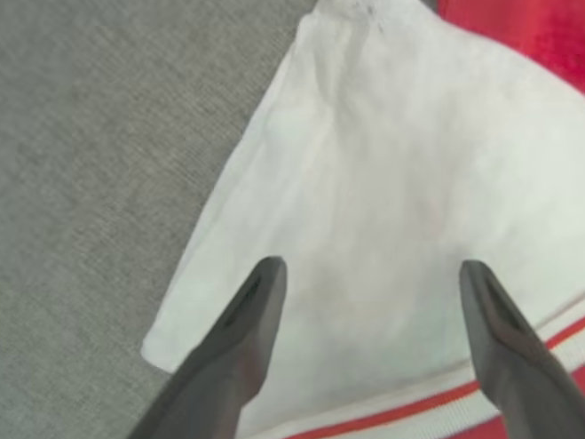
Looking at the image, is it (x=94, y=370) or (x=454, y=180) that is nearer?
(x=454, y=180)

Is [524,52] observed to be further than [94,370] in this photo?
No

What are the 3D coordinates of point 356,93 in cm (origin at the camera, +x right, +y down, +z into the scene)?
(2.0, -3.9, 13.5)

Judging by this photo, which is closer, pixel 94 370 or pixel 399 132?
pixel 399 132

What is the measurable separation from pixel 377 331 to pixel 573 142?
88 millimetres

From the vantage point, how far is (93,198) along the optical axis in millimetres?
152

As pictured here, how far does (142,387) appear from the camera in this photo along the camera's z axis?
0.512 feet

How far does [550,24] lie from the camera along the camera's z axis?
130 millimetres

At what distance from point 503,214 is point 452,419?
0.227 feet

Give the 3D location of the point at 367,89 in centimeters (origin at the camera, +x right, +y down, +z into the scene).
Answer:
(2.3, -4.0, 13.4)

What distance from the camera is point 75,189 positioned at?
0.500 feet

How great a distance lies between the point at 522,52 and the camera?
5.13 inches

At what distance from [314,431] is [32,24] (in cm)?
15.9

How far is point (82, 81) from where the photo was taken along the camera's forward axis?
0.15 m

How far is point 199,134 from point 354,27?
0.193 feet

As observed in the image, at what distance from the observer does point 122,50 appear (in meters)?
0.14

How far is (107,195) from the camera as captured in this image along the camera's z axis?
0.15m

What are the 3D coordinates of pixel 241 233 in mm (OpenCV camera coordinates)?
(-16, 5, 146)

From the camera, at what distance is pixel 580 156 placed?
130 mm

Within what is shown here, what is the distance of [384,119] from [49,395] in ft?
0.48
